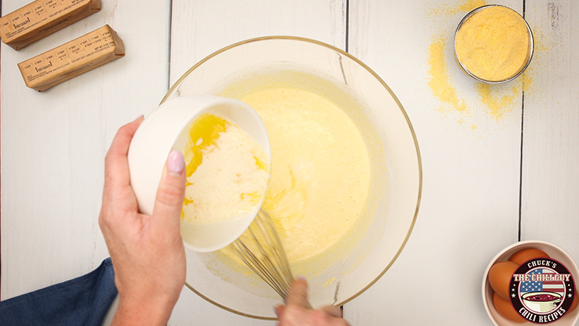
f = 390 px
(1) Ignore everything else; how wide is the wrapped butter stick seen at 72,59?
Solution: About 38 mm.
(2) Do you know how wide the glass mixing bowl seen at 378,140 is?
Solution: About 285 mm.
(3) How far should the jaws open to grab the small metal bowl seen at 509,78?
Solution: About 87 mm.
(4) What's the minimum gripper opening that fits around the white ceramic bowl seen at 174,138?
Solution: About 119 mm.
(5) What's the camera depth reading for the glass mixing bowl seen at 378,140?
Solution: About 431 mm.
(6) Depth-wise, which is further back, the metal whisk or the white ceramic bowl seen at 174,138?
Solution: The metal whisk.
